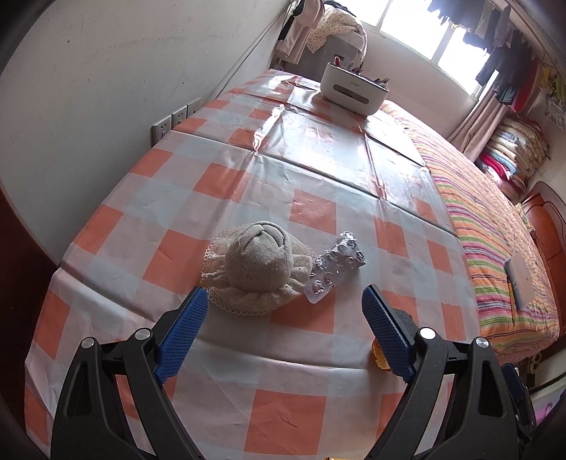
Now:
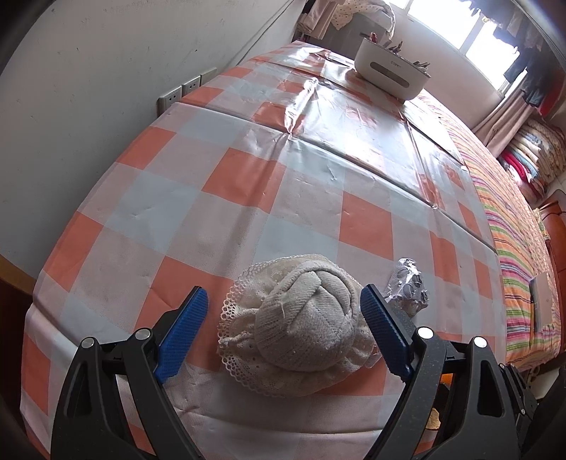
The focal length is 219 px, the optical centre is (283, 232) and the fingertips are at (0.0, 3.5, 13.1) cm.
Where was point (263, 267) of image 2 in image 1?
[232, 232]
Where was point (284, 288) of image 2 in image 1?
[241, 233]
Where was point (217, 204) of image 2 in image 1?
[203, 198]
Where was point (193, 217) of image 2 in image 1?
[187, 206]
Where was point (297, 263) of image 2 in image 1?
[251, 223]
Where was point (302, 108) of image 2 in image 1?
[267, 131]
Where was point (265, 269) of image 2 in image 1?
[233, 233]
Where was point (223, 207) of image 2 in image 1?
[207, 200]
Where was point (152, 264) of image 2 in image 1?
[159, 234]
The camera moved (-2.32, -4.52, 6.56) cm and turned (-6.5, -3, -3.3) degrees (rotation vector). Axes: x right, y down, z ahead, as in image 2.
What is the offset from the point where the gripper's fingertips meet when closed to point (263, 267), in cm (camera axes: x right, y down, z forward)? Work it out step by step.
In image 1: (232, 232)
Lens distortion: small
With the camera's turn undone = (232, 232) rotated by (6.5, 3, 3.3) degrees = (244, 205)
Shift in y = 205 - 267 = -62 px
Pixels from centre = 205 - 232 = -27 px
Depth = (focal length * move down - pixels from centre * move ahead) / shift = (219 * (-4.52) - (-27) * 6.56) / (-62) = (-989.88 - (-177.12)) / (-62) = -812.76 / (-62) = 13.1 cm
Right of the camera = (x - centre x) * depth / focal length = (263 - 283) * 13.1 / 219 = -1.2 cm
Down from the camera = (y - centre y) * depth / focal length = (267 - 232) * 13.1 / 219 = 2.1 cm
From the fingertips = (right, down, depth) - fingertips = (-1.2, 2.1, 13.1) - (0.0, 3.5, 13.1) = (-1.2, -1.4, 0.0) cm
Would closing now pinch that exact spot? maybe
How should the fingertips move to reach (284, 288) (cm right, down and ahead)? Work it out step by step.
In image 1: (241, 233)
Lens distortion: small
With the camera's turn undone = (241, 233) rotated by (6.5, 3, 3.3) degrees = (253, 206)
Shift in y = 206 - 288 = -82 px
Pixels from centre = 206 - 232 = -26 px
Depth = (focal length * move down - pixels from centre * move ahead) / shift = (219 * (-4.52) - (-26) * 6.56) / (-82) = (-989.88 - (-170.56)) / (-82) = -819.32 / (-82) = 10.0 cm
Right of the camera = (x - centre x) * depth / focal length = (284 - 283) * 10.0 / 219 = 0.0 cm
Down from the camera = (y - centre y) * depth / focal length = (288 - 232) * 10.0 / 219 = 2.6 cm
From the fingertips = (right, down, depth) - fingertips = (0.0, 2.6, 10.0) - (0.0, 3.5, 13.1) = (0.0, -0.9, -3.1) cm
Would closing now pinch that exact spot? maybe
